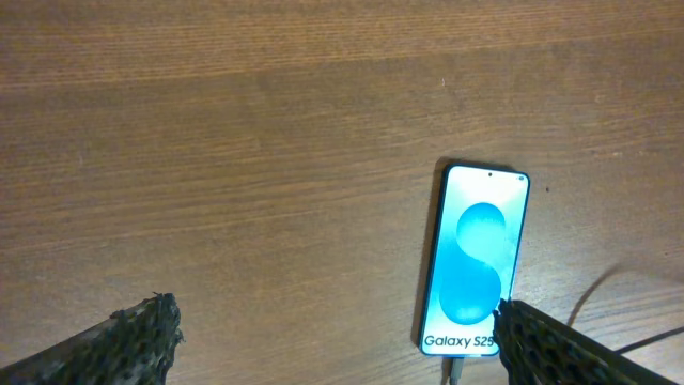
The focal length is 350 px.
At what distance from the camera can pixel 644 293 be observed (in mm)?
337

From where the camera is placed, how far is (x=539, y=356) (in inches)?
3.15

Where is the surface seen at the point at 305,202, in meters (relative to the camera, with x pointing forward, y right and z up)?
(0.259, -0.028, -0.007)

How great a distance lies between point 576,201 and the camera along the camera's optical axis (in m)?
0.31

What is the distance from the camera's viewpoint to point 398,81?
264 millimetres

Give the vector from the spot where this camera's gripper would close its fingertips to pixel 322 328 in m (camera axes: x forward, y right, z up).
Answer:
(0.177, -0.015, -0.073)

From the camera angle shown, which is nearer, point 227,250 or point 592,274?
point 227,250

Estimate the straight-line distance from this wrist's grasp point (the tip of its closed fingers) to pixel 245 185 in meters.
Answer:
0.17

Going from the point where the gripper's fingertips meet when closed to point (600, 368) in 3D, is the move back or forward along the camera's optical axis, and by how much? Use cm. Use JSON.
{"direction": "back", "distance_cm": 3.3}

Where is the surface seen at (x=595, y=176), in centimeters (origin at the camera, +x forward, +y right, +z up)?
(31.1, 22.9, 1.5)

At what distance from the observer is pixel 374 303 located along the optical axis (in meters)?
0.28

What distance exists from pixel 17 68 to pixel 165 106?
86 millimetres

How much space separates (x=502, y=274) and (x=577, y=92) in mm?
170

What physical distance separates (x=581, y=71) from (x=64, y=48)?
0.39 m

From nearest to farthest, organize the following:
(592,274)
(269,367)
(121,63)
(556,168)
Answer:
(121,63) → (269,367) → (556,168) → (592,274)

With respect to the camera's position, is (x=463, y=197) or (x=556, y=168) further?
(x=556, y=168)

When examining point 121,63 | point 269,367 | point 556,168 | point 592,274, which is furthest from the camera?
point 592,274

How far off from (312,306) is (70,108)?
214 millimetres

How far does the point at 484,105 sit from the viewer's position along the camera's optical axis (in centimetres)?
28.1

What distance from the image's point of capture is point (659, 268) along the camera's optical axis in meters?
0.34

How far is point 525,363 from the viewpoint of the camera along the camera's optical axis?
3.37 inches

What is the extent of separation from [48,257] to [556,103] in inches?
15.83

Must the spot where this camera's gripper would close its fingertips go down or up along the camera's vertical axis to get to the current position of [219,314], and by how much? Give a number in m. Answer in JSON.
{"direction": "down", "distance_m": 0.056}

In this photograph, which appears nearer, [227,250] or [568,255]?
[227,250]

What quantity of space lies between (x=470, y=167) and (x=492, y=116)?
0.160 feet

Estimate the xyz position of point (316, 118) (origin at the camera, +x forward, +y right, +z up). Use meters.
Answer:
(0.255, -0.019, 0.055)

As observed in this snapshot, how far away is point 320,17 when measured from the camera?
0.25 metres
